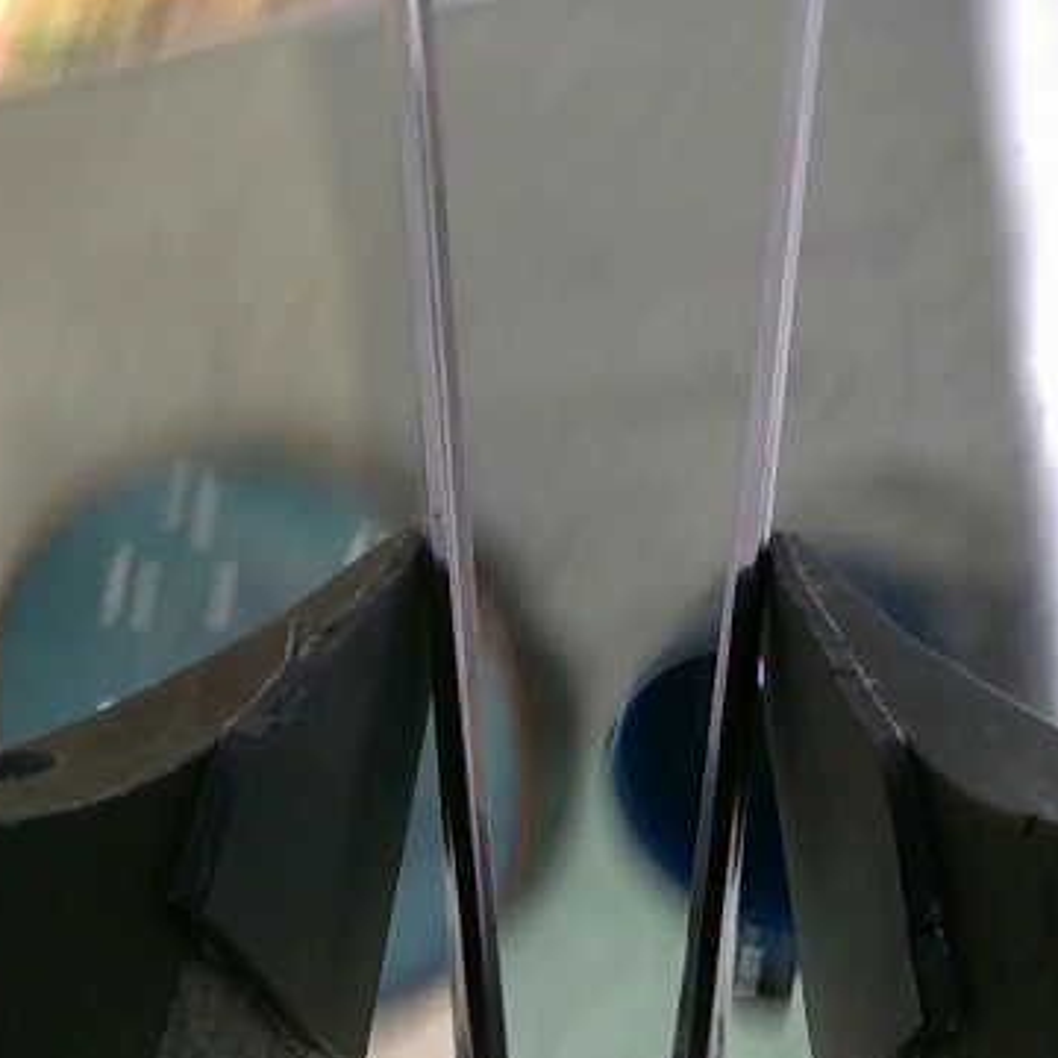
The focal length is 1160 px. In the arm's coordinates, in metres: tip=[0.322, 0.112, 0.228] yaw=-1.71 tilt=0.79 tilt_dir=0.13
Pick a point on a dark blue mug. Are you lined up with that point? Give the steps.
Dark blue mug: at (656, 742)
Where the gripper would land if lowered straight down: (815, 394)
Gap right in the picture ≈ -0.031 m
Gap up in the picture ≈ -0.086 m
Picture right, in the arm's axes = (cos(yaw), sin(yaw)) = (cos(-1.71), sin(-1.71)) = (-0.139, -0.990)
Picture up, in the arm's axes = (-sin(yaw), cos(yaw)) = (0.990, -0.139)
Move = gap right * picture right + gap up * picture up = -0.031 * (-0.139, -0.990) + (-0.086) * (0.990, -0.139) = (-0.081, 0.043) m
Target = tip + move = (0.322, 0.112) + (-0.081, 0.043) = (0.241, 0.155) m
Distance to move = sqrt((-0.081)^2 + 0.043^2) = 0.092 m
Lined up (within 0.02 m)? 0.092 >= 0.02, so no
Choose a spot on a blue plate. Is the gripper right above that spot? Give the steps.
Blue plate: at (207, 545)
Where the gripper would land if lowered straight down: (815, 394)
Gap right in the picture ≈ -0.210 m
Gap up in the picture ≈ -0.057 m
Picture right, in the arm's axes = (cos(yaw), sin(yaw)) = (cos(-1.71), sin(-1.71)) = (-0.139, -0.990)
Picture up, in the arm's axes = (-sin(yaw), cos(yaw)) = (0.990, -0.139)
Move = gap right * picture right + gap up * picture up = -0.210 * (-0.139, -0.990) + (-0.057) * (0.990, -0.139) = (-0.027, 0.216) m
Target = tip + move = (0.322, 0.112) + (-0.027, 0.216) = (0.295, 0.328) m
Distance to move = sqrt((-0.027)^2 + 0.216^2) = 0.218 m
Lined up (within 0.02 m)? 0.218 >= 0.02, so no
